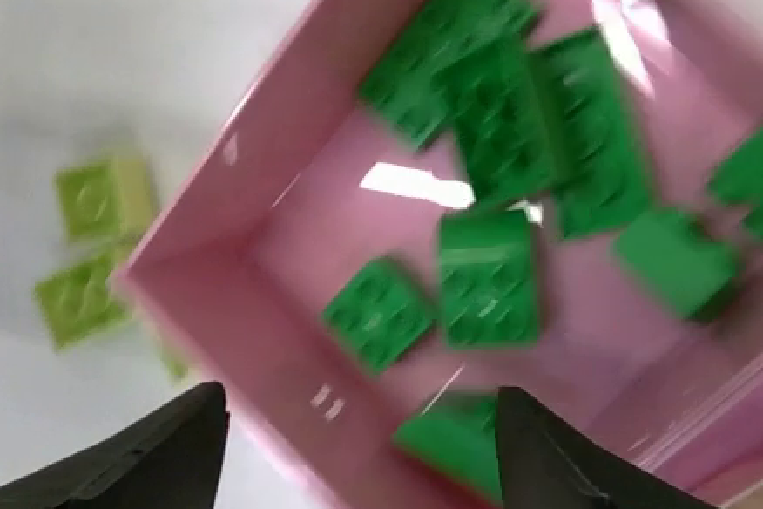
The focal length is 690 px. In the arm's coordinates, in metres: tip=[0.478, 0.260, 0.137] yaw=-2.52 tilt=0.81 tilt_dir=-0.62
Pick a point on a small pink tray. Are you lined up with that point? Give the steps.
Small pink tray: pixel (305, 189)
Where the gripper would land if lowered straight down: (457, 340)
Gap right in the picture ≈ -0.065 m
Gap up in the picture ≈ 0.053 m
Picture right, in the arm's axes = (cos(yaw), sin(yaw)) = (cos(-2.52), sin(-2.52)) = (-0.813, -0.582)
Picture up, in the arm's axes = (-sin(yaw), cos(yaw)) = (0.582, -0.813)
Move = gap right × picture right + gap up × picture up = -0.065 × (-0.813, -0.582) + 0.053 × (0.582, -0.813) = (0.084, -0.005) m
Goal = tip + move = (0.478, 0.260) + (0.084, -0.005) = (0.562, 0.255) m
Length of the move = √(0.084² + (-0.005)²) = 0.084 m
Lined up (within 0.02 m)? 0.084 ≥ 0.02, so no
